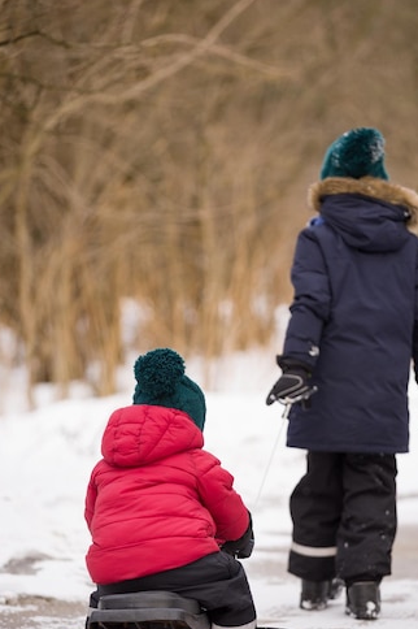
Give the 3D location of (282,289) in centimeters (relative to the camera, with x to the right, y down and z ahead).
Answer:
(85, -29, 2882)

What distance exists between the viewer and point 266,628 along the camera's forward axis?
8160 millimetres

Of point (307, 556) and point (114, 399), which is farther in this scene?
point (114, 399)

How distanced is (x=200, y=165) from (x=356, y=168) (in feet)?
48.1

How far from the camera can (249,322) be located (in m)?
26.0

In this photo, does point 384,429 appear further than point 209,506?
Yes

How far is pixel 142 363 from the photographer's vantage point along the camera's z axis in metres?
7.42

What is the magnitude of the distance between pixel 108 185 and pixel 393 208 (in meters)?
12.8

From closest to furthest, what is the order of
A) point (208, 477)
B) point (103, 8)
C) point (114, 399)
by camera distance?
point (208, 477) < point (103, 8) < point (114, 399)

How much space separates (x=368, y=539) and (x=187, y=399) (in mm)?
2392

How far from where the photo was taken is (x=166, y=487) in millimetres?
7125

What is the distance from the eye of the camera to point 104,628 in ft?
22.7

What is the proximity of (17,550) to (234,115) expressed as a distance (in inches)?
629

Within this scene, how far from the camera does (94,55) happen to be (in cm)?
1356

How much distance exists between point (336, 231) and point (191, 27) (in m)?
11.8

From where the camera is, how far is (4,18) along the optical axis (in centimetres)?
1157

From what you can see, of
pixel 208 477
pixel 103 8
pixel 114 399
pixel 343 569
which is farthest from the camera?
pixel 114 399

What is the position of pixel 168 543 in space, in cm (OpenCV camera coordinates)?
(-11, 64, 699)

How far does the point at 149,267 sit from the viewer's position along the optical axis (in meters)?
26.6

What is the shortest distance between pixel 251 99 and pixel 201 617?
21677 mm

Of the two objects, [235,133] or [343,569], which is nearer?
[343,569]

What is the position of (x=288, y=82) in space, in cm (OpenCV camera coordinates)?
(90, -262, 2828)

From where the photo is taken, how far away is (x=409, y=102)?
1270 inches
